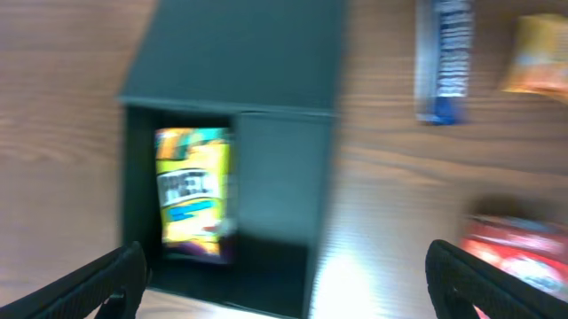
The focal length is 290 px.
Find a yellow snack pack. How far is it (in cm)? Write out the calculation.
Pixel: (192, 149)
Endpoints: (193, 128), (193, 256)
Size in the image = 256 - 128 = 128 px
Real size: about 13.9 cm
Distance from the camera = focal length * real size / size in the image = 290 * 13.9 / 128 = 31.5 cm
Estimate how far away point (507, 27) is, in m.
0.268
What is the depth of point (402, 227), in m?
0.303
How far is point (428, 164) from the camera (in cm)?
29.2
